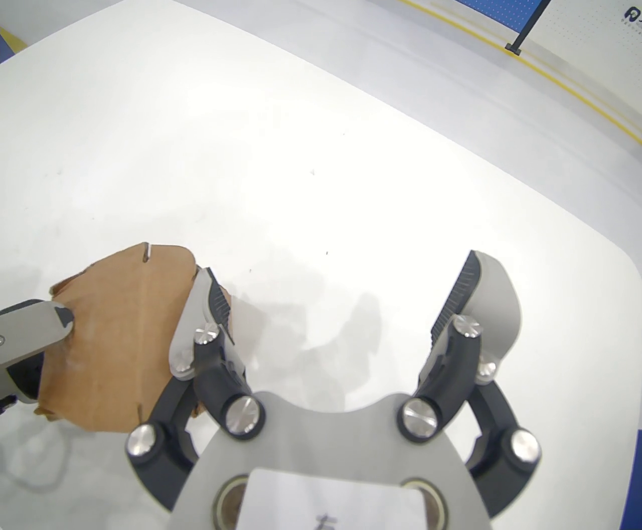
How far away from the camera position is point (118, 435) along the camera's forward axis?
16.0cm

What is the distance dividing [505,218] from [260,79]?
393mm

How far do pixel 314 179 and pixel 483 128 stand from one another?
1.64 meters

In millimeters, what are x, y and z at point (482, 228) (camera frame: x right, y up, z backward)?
(192, 23, -295)

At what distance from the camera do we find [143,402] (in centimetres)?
10.3

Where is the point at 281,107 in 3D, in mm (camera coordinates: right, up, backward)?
(-62, 193, -331)

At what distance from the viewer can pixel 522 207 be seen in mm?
321

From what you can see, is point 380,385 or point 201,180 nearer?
point 380,385

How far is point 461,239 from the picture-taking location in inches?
11.16

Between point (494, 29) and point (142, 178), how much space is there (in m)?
2.96

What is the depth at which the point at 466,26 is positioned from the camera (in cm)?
202.6

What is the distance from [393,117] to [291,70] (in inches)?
6.89

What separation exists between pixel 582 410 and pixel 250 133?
0.48 meters

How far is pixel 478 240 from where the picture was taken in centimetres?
28.7

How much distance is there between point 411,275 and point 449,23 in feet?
9.44

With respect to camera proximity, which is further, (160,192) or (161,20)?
(161,20)

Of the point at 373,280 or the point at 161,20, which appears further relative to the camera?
the point at 161,20

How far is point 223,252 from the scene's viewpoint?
0.23m

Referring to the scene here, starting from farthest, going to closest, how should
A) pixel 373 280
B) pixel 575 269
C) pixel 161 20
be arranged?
pixel 161 20
pixel 575 269
pixel 373 280

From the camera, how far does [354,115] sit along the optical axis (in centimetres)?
34.6

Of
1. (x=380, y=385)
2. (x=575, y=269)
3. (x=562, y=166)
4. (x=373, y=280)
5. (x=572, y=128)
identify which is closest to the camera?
(x=380, y=385)

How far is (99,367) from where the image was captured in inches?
4.29

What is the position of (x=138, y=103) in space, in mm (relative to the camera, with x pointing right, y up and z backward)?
(-246, 186, -295)
